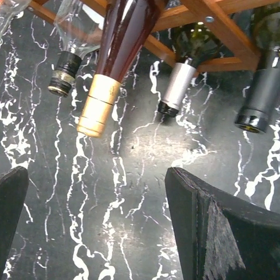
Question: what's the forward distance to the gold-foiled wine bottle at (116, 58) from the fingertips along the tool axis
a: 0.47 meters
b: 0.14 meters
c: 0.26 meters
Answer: b

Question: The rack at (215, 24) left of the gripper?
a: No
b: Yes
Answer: a

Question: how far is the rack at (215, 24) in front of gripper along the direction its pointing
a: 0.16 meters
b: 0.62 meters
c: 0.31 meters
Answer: a

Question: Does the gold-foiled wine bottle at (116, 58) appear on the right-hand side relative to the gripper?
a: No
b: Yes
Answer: b

